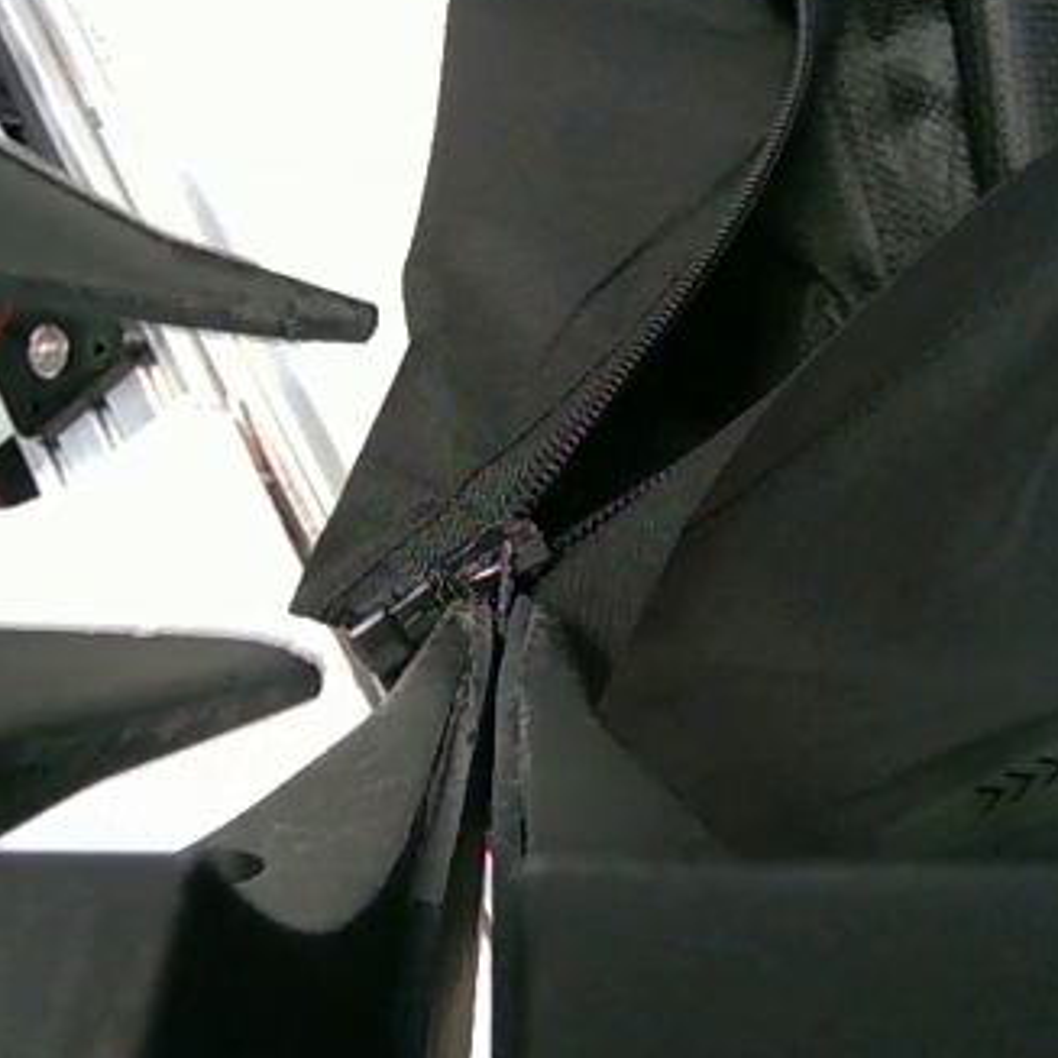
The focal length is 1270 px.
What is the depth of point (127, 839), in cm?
48.6
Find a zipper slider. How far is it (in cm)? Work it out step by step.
Location: (506, 551)
Edge pixels: (364, 661), (542, 531)
Apparent span = sqrt((542 - 364)^2 + (661 - 531)^2) = 220 px
Real span ≈ 2.7 cm
Depth = focal length * real span / apparent span = 1270 * 2.7 / 220 = 15.6 cm
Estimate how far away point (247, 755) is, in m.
0.459
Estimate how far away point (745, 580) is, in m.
0.337
